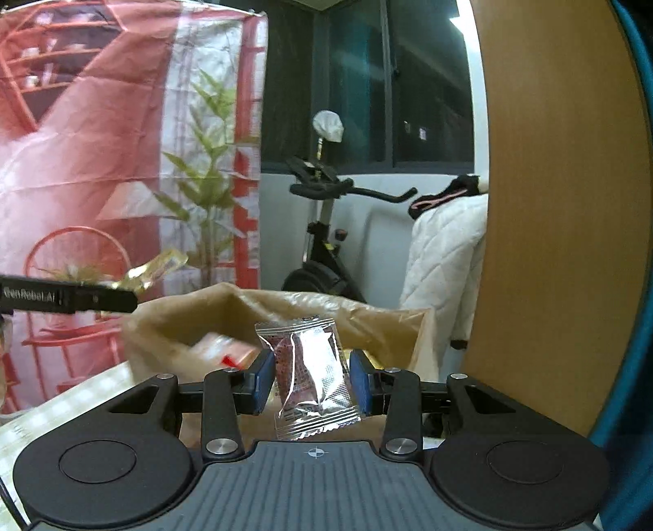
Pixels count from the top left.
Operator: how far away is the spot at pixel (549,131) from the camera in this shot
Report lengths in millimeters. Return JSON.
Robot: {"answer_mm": 352}
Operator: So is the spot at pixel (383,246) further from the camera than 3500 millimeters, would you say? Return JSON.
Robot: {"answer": false}
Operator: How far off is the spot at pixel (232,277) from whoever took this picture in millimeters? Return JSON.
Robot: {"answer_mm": 1201}
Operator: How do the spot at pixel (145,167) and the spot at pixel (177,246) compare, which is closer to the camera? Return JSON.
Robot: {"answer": "spot at pixel (145,167)"}
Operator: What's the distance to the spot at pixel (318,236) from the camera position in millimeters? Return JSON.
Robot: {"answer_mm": 1339}
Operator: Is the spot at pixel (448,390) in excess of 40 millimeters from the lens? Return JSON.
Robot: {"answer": true}
